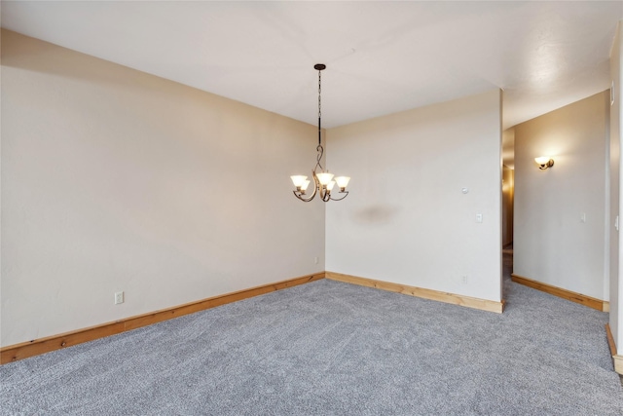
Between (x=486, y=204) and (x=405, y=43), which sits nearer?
(x=405, y=43)

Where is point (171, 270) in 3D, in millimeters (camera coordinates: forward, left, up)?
(3428, 1592, -710)

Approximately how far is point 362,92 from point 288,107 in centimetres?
113

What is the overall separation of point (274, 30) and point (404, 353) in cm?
290

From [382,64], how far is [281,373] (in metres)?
2.94

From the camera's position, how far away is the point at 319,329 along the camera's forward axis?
3.08m

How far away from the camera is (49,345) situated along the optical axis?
2588 millimetres

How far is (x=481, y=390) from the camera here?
80.9 inches

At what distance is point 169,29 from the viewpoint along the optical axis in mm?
2439

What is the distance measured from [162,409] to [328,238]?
12.5 feet

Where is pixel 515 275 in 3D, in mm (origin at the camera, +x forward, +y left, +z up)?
(5133, -3480, -1146)

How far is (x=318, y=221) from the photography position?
5309 mm

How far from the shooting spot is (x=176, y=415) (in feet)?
5.95

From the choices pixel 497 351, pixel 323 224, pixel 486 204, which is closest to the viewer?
pixel 497 351

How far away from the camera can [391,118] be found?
4.64m

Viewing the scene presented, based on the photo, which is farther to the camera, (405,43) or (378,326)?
(378,326)

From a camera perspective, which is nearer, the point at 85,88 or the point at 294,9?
the point at 294,9

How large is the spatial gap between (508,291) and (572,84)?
288 cm

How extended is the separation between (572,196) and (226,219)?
15.6 ft

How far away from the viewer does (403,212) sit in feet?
14.8

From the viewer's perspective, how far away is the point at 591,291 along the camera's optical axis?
385 cm

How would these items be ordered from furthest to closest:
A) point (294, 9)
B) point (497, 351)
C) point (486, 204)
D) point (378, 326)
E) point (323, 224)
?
1. point (323, 224)
2. point (486, 204)
3. point (378, 326)
4. point (497, 351)
5. point (294, 9)

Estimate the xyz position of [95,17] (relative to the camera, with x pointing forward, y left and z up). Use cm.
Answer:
(229, 164, 145)
